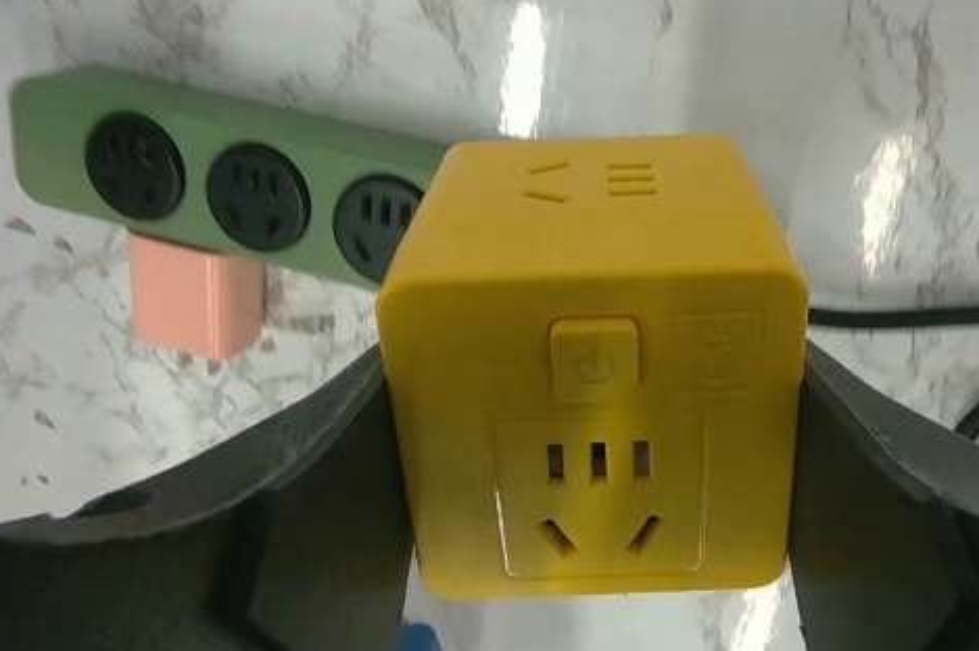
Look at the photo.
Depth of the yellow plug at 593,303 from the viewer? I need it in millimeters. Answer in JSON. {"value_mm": 109}
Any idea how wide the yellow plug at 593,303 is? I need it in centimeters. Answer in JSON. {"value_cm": 5.7}
